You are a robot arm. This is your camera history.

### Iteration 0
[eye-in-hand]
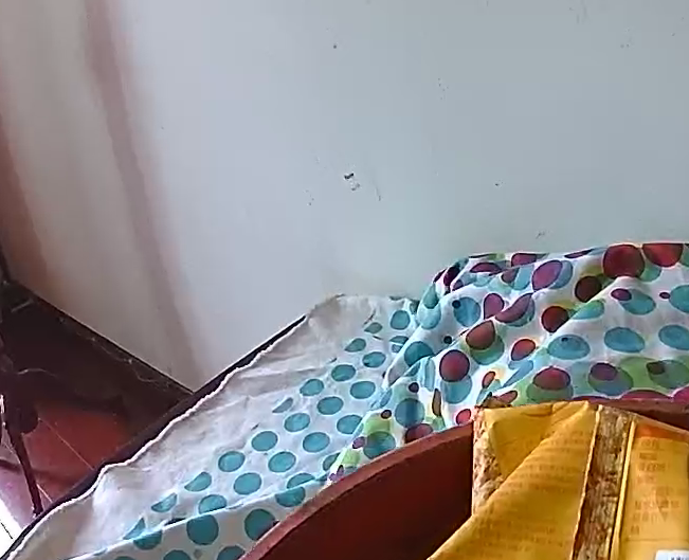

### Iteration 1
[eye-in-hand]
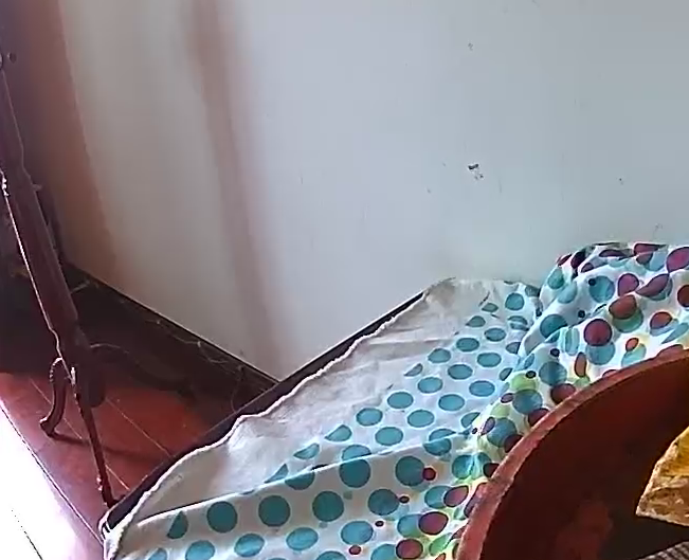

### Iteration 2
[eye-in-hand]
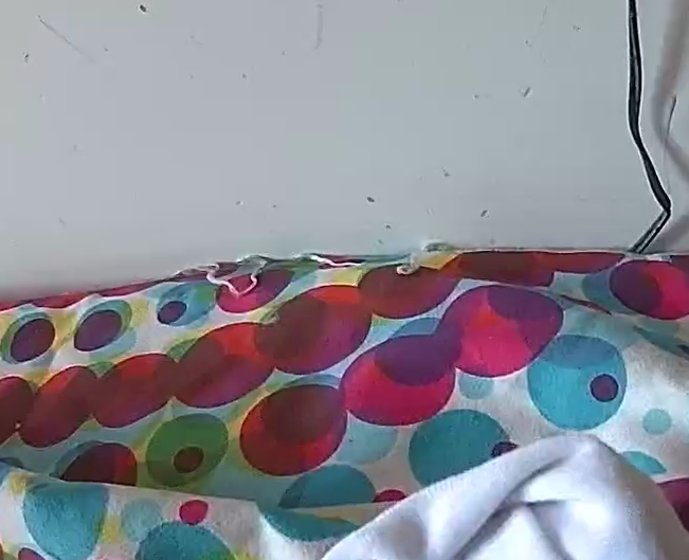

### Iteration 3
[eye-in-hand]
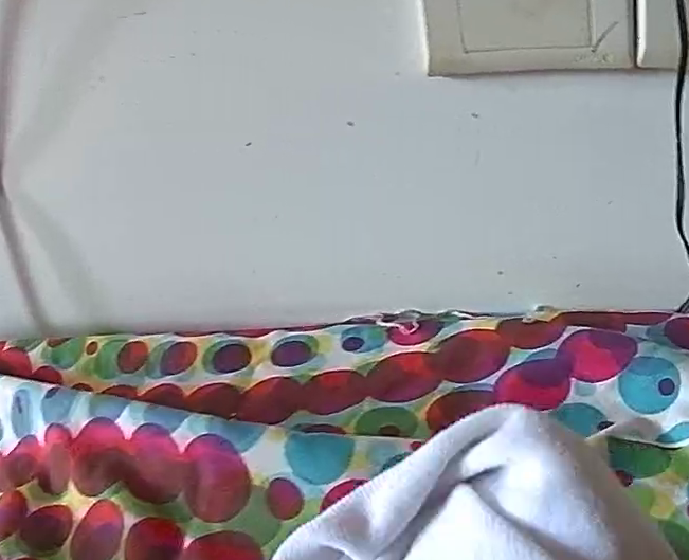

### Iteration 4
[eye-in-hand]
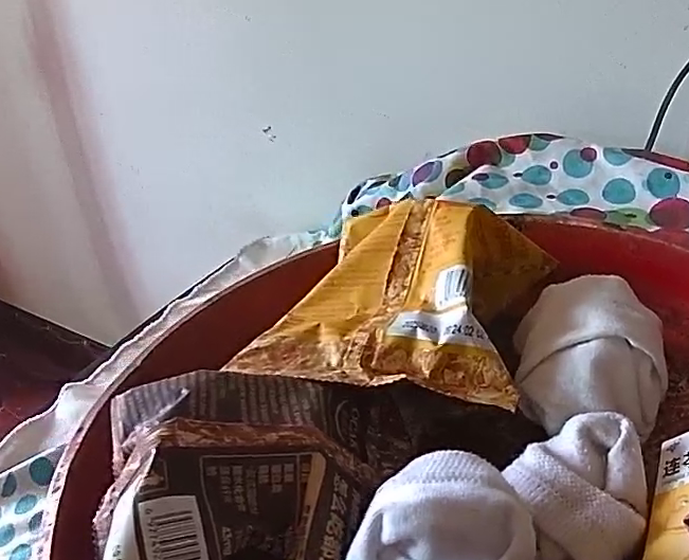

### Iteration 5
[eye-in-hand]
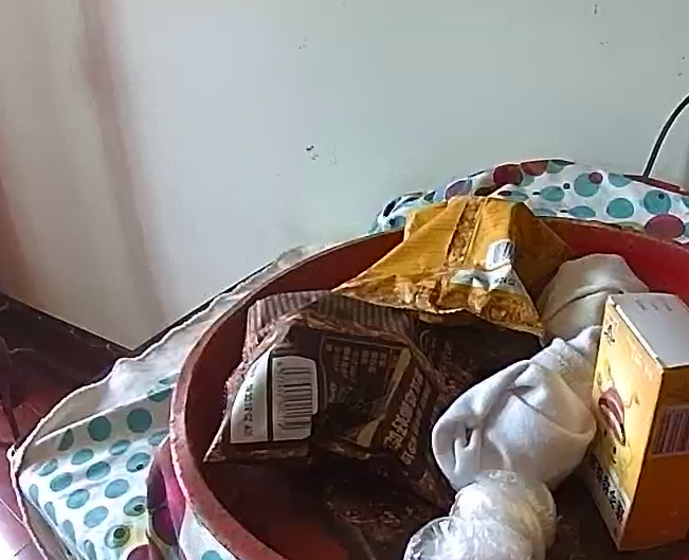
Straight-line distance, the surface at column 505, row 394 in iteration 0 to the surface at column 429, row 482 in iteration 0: 10.5 centimetres.
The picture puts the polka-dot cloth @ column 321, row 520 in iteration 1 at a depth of 46.8 centimetres.
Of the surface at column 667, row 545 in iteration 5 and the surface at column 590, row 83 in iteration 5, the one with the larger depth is the surface at column 590, row 83 in iteration 5.
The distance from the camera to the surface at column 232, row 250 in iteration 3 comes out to 32.7 centimetres.
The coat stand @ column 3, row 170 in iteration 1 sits 107.4 centimetres from the camera.
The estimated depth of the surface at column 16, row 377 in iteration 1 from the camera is 169.3 centimetres.
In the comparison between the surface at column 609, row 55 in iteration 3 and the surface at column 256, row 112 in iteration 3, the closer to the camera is the surface at column 609, row 55 in iteration 3.
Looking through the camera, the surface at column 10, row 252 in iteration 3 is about 36.5 centimetres away.
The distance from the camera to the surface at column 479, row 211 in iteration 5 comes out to 37.6 centimetres.
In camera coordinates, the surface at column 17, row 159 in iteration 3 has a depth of 33.2 centimetres.
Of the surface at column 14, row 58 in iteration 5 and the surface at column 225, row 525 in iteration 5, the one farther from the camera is the surface at column 14, row 58 in iteration 5.
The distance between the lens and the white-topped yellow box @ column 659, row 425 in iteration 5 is 18.8 centimetres.
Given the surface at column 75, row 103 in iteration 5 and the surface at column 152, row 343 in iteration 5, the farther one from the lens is the surface at column 75, row 103 in iteration 5.
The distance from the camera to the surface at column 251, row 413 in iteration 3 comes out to 27.6 centimetres.
